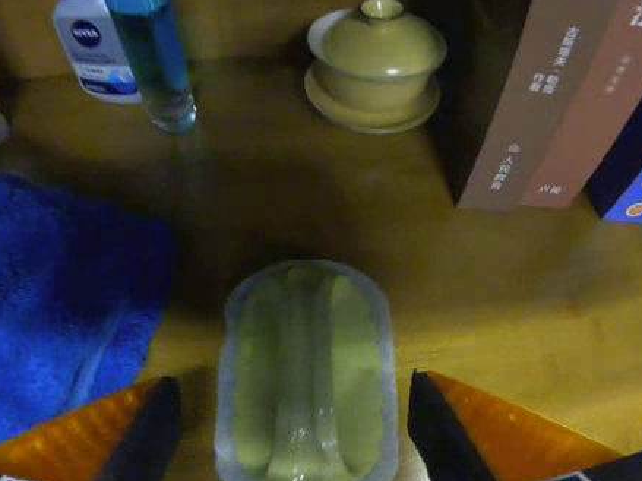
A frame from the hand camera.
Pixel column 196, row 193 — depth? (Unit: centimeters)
26.7
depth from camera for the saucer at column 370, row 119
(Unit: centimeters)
27.8
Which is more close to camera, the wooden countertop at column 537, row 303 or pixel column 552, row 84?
pixel column 552, row 84
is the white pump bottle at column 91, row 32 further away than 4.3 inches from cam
Yep.
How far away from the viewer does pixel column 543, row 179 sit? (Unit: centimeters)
23.6
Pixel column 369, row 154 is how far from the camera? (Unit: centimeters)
28.3
